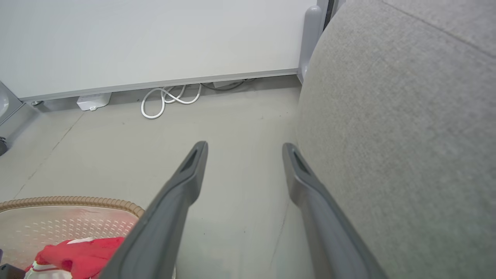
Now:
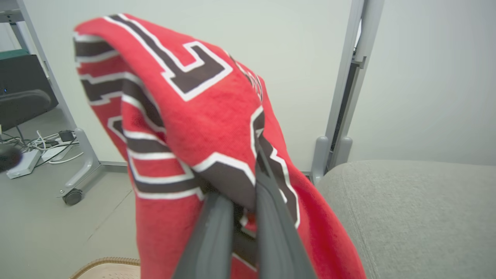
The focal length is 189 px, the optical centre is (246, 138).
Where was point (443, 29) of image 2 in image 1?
out of view
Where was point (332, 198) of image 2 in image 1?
[357, 25]
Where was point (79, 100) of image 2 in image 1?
out of view
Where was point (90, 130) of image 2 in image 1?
out of view
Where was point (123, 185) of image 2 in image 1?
[61, 123]
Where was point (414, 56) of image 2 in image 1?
out of view
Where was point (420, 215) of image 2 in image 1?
out of view
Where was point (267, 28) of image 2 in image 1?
out of view
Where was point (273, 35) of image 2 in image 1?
out of view
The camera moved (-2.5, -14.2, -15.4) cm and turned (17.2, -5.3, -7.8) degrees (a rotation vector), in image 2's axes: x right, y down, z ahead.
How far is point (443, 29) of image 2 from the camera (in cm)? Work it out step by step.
In image 1: out of view, so can't triangulate
Depth ~ 45.4 cm
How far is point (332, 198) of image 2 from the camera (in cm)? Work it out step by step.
In image 1: (357, 25)
Lens distortion: small
With the camera's turn undone = (357, 25) rotated by (-17.2, 5.3, 7.8) degrees = (378, 103)
Parallax in y = 103 - 198 = -95 px
Pixels from centre = 103 - 138 = -35 px
Depth = (focal length * move down - pixels from centre * move ahead) / parallax = (189 * (-14.2) - (-35) * (-15.4)) / (-95) = (-2683.8 - 539) / (-95) = -3222.8 / (-95) = 33.9 cm
